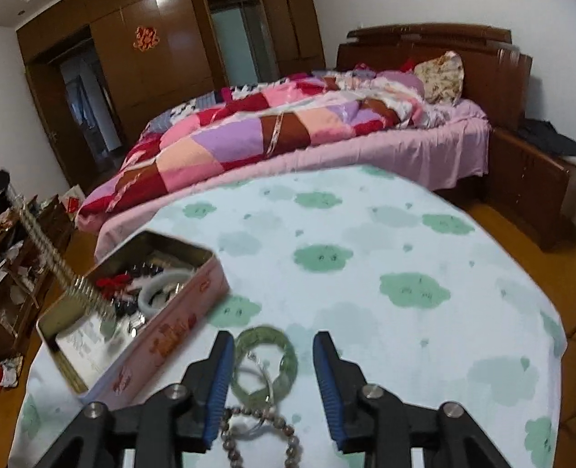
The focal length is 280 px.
**Question:** Can you estimate how far the spot at pixel (x=191, y=302) is from the spot at pixel (x=202, y=53)? (in mm) Leave out the unit.
**Answer:** 3364

**Question:** What is the true 3D distance from the spot at pixel (x=481, y=291) to the spot at pixel (x=313, y=52)? (in mm) Leave out the unit.
**Answer:** 3683

**Question:** Can you tell if the spot at pixel (x=481, y=291) is more than 300 mm away from the camera?
**Answer:** No.

**Question:** How far does the camera sit from the spot at pixel (x=153, y=271)? (in mm) Leave out the unit.
**Answer:** 323

**Question:** How much greater is the camera distance to the spot at pixel (x=202, y=53) than to the spot at pixel (x=147, y=216)? (in mm) Leave out the unit.
**Answer:** 1785

**Question:** Which of the spot at pixel (x=313, y=52) and the spot at pixel (x=255, y=234) is at the greater distance from the camera?
**Answer:** spot at pixel (x=313, y=52)

**Question:** At what distance from the camera does the spot at pixel (x=191, y=302) appear? (in mm) Leave out the unit.
**Answer:** 250

**Question:** Calculate the distance from the spot at pixel (x=153, y=271) to the spot at pixel (x=255, y=234). (in mm) Leave out the unit.
**Answer:** 143

